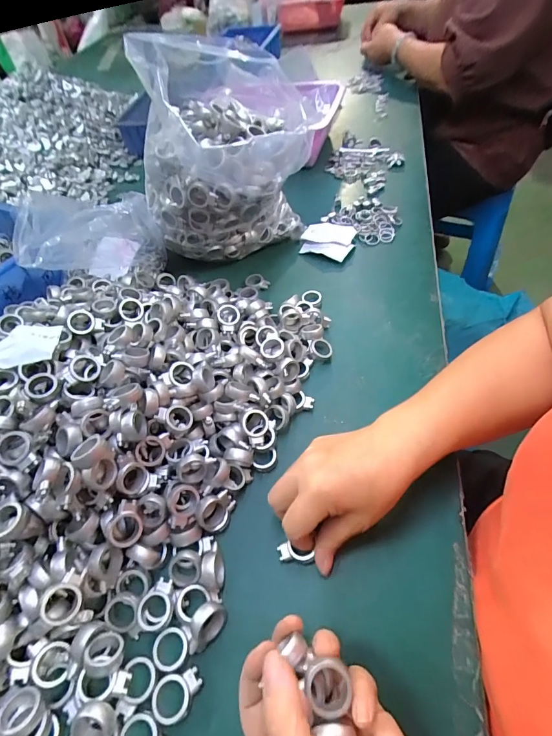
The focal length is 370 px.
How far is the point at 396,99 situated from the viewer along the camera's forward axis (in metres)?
0.73

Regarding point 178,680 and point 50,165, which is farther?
point 50,165

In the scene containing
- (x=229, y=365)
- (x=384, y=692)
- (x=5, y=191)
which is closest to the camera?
(x=384, y=692)

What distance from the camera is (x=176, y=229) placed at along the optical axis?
1.561 feet

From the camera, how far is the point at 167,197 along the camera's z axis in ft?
1.45

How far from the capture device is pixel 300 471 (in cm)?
28.6

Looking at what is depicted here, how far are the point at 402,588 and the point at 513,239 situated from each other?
1.75m

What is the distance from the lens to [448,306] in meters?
0.66

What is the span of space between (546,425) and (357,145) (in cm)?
62.5

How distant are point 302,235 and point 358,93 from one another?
0.43m

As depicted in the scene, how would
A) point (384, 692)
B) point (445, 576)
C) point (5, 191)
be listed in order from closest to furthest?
point (384, 692)
point (445, 576)
point (5, 191)

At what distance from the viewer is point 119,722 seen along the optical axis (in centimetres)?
25.0

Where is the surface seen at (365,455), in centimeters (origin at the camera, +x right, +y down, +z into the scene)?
(6.6, 6.4, 27.2)

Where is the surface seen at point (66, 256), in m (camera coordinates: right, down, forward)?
(-0.254, -0.135, 0.449)

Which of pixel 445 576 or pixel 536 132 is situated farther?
pixel 536 132

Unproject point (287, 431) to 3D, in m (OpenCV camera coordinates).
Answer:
(0.011, 0.064, 0.373)

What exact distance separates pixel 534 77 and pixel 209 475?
90.9 cm

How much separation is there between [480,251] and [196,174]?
99.0cm

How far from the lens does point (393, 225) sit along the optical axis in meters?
0.54

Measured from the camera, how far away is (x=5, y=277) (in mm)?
490

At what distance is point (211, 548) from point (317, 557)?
8.8 cm

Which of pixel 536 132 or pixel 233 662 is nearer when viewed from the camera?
pixel 233 662

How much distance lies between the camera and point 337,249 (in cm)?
52.7
